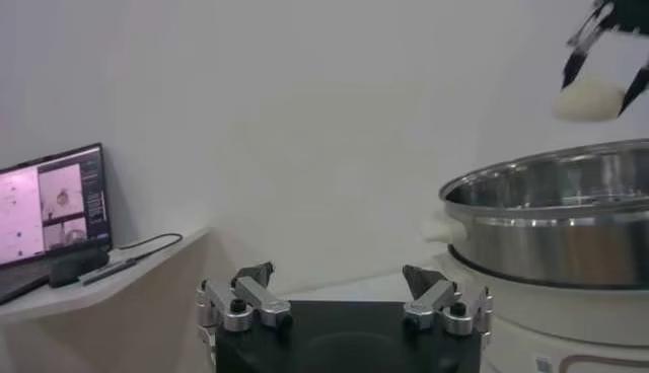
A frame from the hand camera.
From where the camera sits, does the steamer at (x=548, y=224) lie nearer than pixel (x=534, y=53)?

Yes

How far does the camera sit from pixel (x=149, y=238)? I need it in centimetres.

Depth: 80.6 cm.

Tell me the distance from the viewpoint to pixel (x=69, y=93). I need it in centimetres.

That's 80.6 cm.

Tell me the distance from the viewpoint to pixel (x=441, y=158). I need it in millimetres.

Pixel (x=441, y=158) sits about 708 mm away.

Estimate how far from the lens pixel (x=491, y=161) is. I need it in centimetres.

69.3 cm, roughly.

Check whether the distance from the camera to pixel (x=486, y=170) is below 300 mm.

No

